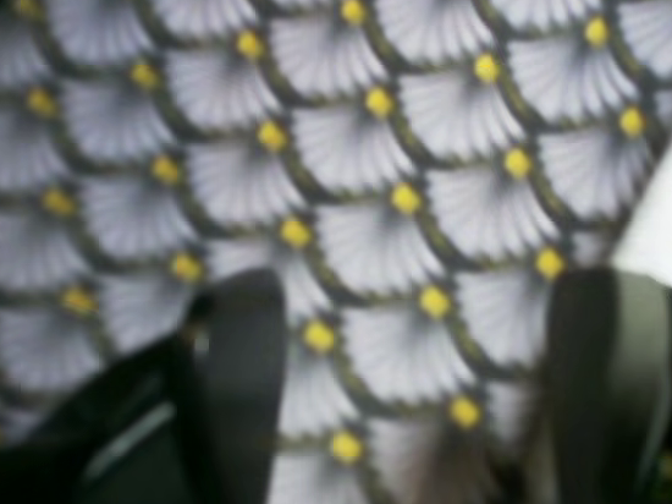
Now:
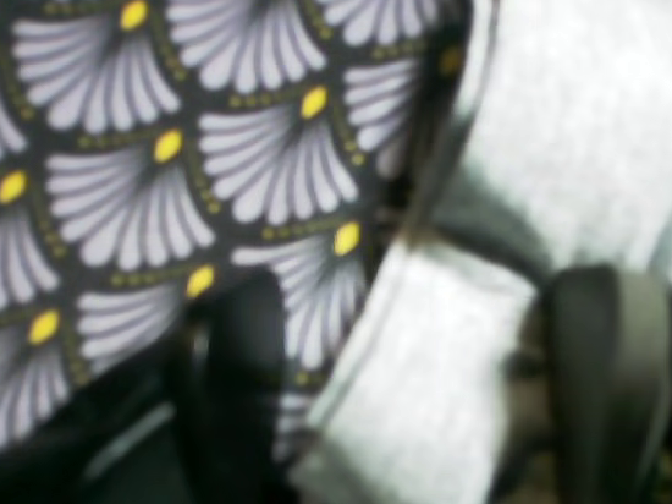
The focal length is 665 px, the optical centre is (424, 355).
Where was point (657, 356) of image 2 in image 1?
on the gripper
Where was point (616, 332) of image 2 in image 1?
on the gripper
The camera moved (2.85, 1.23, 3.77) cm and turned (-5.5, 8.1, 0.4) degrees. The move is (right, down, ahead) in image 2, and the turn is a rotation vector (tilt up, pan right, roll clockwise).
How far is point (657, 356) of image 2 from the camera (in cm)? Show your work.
In image 1: it moves with the camera, so can't triangulate
Depth by eye ≈ 8.5 cm
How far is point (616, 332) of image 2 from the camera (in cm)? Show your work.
In image 1: it moves with the camera, so can't triangulate
Depth by eye ≈ 8.7 cm
